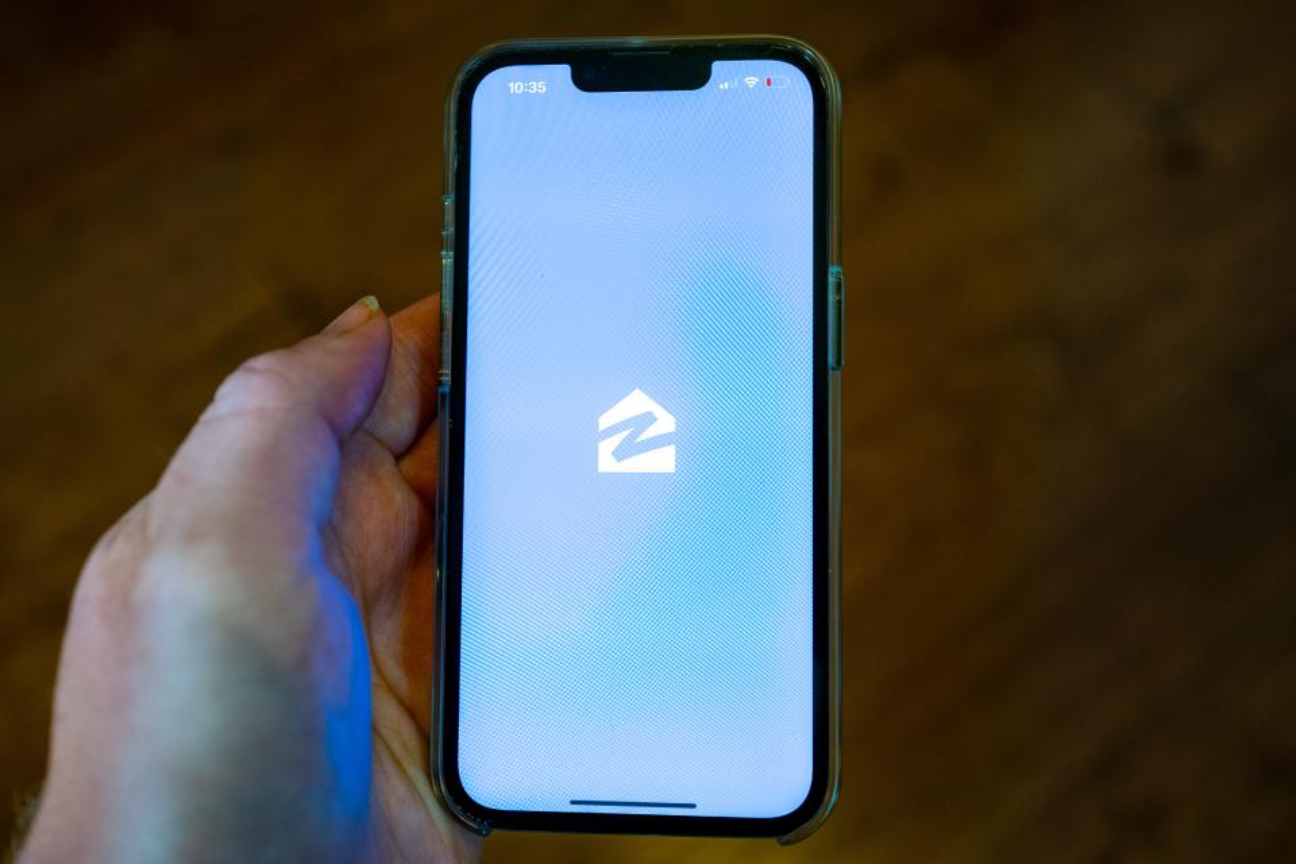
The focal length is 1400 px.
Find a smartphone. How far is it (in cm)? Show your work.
Position in the image: (637, 442)
Endpoints: (637, 830), (643, 42)
Size in pixels = sqrt((643 - 637)**2 + (830 - 42)**2) = 788 px
Actual size ~ 14.7 cm
Depth = focal length * actual size / size in pixels = 1400 * 14.7 / 788 = 26.1 cm
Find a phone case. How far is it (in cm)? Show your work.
Position in the image: (836, 386)
Endpoints: (640, 42), (782, 839)
Size in pixels = sqrt((782 - 640)**2 + (839 - 42)**2) = 810 px
Actual size ~ 15.1 cm
Depth = focal length * actual size / size in pixels = 1400 * 15.1 / 810 = 26.1 cm
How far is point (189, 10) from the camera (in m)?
0.346
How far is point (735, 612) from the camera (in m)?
0.259
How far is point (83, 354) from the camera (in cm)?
34.3
